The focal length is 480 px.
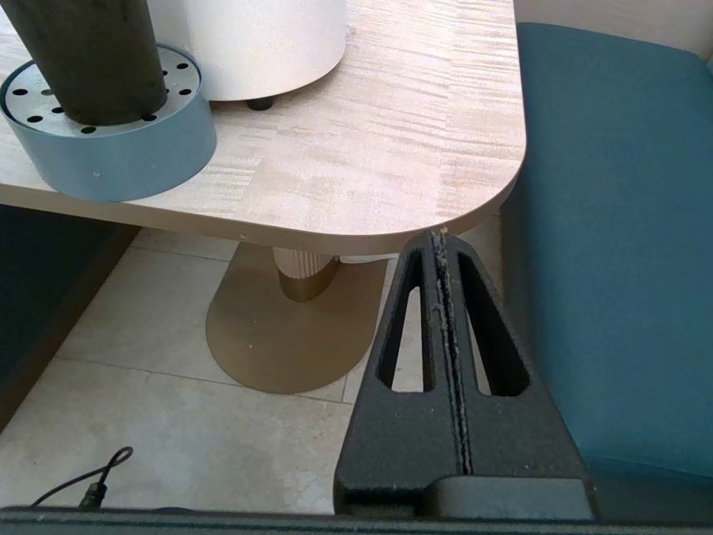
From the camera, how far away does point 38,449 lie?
948 millimetres

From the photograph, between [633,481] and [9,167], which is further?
[633,481]

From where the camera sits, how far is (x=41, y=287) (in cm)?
96.2

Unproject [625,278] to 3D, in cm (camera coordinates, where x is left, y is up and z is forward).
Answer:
(-40.2, -1.6, 68.7)

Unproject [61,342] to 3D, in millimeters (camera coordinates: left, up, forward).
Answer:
(627, -161, 1068)

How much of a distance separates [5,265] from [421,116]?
80.5 cm

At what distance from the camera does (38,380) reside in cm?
103.1

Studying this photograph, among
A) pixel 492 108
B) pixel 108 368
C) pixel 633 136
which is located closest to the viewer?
pixel 492 108

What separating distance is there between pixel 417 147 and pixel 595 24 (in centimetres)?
118.1

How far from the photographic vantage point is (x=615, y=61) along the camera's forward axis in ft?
3.683

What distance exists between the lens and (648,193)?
812 millimetres

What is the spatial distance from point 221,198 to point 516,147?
0.765 feet

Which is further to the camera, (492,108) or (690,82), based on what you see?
(690,82)

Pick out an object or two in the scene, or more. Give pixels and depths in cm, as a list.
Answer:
- cup (88, 60): 27.1 cm
- table (374, 148): 37.5 cm

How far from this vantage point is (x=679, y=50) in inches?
46.47

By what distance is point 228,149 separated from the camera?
368mm

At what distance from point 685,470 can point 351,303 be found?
752 mm

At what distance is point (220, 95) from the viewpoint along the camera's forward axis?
381 millimetres
